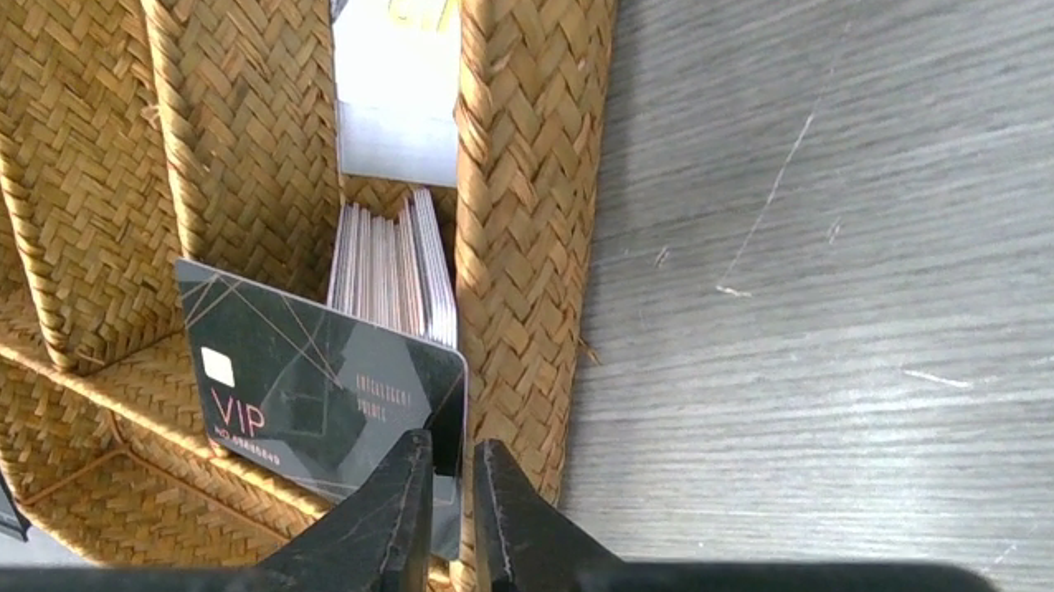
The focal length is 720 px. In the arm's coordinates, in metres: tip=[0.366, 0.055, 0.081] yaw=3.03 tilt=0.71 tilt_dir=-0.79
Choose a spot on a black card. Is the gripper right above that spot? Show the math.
Black card: at (319, 382)
Where the gripper would land: (525, 388)
Offset right in the image ~ -0.034 m
Offset up in the image ~ 0.006 m
Image right, in the arm's axes = (cos(yaw), sin(yaw)) = (cos(3.03), sin(3.03)) = (-0.994, 0.111)
Image up, in the arm's axes = (-sin(yaw), cos(yaw)) = (-0.111, -0.994)
Move = offset right * image right + offset up * image up = -0.034 * (-0.994, 0.111) + 0.006 * (-0.111, -0.994) = (0.033, -0.010) m
New position = tip + move = (0.366, 0.055) + (0.033, -0.010) = (0.399, 0.045) m
Length of the move = sqrt(0.033**2 + (-0.010)**2) = 0.034 m
Lined up (within 0.02 m)? 0.034 >= 0.02, so no
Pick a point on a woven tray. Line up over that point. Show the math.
Woven tray: at (99, 105)
Where the gripper would land: (525, 388)
Offset right in the image ~ -0.167 m
Offset up in the image ~ 0.054 m
Image right, in the arm's axes = (cos(yaw), sin(yaw)) = (cos(3.03), sin(3.03)) = (-0.994, 0.111)
Image up, in the arm's axes = (-sin(yaw), cos(yaw)) = (-0.111, -0.994)
Move = offset right * image right + offset up * image up = -0.167 * (-0.994, 0.111) + 0.054 * (-0.111, -0.994) = (0.160, -0.072) m
New position = tip + move = (0.366, 0.055) + (0.160, -0.072) = (0.526, -0.017) m
Length of the move = sqrt(0.160**2 + (-0.072)**2) = 0.175 m
Already lined up (within 0.02 m)? 0.175 >= 0.02, so no
